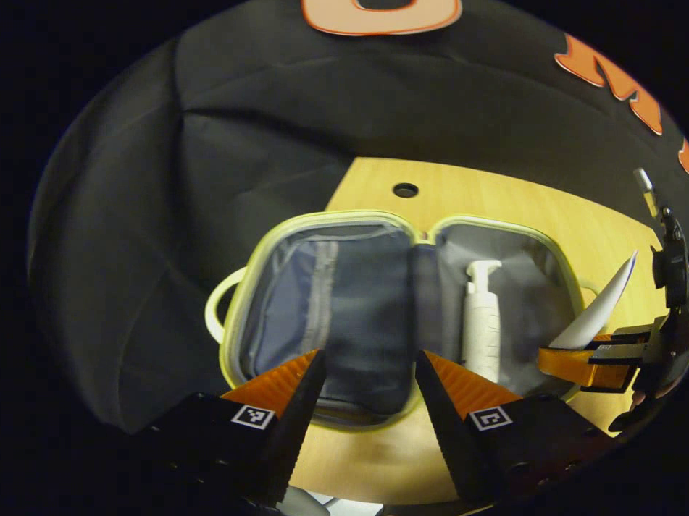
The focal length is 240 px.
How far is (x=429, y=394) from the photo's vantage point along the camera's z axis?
0.316ft

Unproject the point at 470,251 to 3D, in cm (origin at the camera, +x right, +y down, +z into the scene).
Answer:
(19.7, -1.2, 32.6)

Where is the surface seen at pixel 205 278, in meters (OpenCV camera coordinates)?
(-0.451, 0.071, 0.650)

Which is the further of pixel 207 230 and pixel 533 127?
pixel 207 230

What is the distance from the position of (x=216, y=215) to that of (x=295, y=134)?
13.28 inches

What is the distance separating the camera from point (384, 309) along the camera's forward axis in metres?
0.268

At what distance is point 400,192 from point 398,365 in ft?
1.278

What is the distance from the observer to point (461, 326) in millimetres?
263

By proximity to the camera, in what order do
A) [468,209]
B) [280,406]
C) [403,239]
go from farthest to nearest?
[468,209]
[403,239]
[280,406]

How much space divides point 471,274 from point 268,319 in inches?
11.42

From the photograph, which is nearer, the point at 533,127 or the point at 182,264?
the point at 533,127

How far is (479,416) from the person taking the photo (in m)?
0.056

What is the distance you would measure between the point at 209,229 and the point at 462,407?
2.377 ft

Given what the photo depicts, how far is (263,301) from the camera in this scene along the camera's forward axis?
0.300 meters

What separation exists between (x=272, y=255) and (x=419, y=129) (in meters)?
0.398

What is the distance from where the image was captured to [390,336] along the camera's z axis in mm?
245

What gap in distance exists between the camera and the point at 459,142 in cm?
39.4

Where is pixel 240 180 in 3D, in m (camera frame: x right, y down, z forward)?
(-0.280, -0.231, 0.542)

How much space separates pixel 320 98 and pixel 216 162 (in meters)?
0.309

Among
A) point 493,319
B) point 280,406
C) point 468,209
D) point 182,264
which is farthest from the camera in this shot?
point 182,264

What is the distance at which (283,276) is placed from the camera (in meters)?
0.330

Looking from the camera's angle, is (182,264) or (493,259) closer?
(493,259)

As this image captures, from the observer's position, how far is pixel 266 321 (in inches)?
11.35
